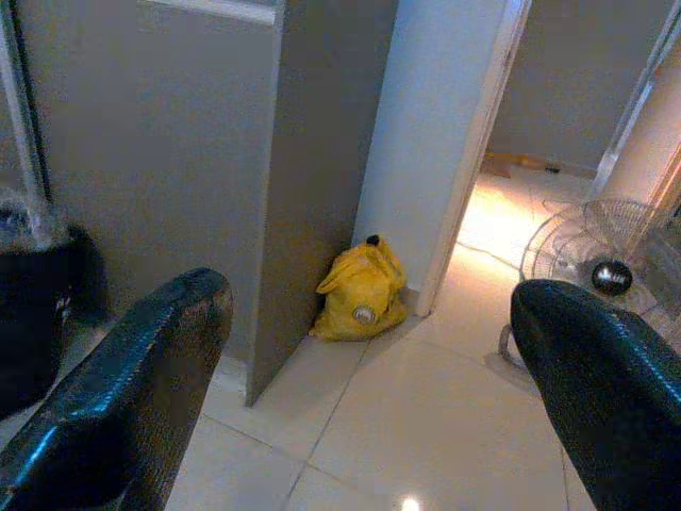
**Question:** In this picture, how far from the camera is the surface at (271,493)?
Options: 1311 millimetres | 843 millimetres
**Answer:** 843 millimetres

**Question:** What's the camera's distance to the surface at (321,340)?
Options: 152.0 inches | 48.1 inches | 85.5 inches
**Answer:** 48.1 inches

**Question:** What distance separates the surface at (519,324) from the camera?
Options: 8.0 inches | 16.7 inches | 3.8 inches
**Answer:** 3.8 inches

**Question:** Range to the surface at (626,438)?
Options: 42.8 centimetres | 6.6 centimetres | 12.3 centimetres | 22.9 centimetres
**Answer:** 6.6 centimetres

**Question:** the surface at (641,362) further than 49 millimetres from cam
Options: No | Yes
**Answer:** Yes

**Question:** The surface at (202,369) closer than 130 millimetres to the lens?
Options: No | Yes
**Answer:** Yes

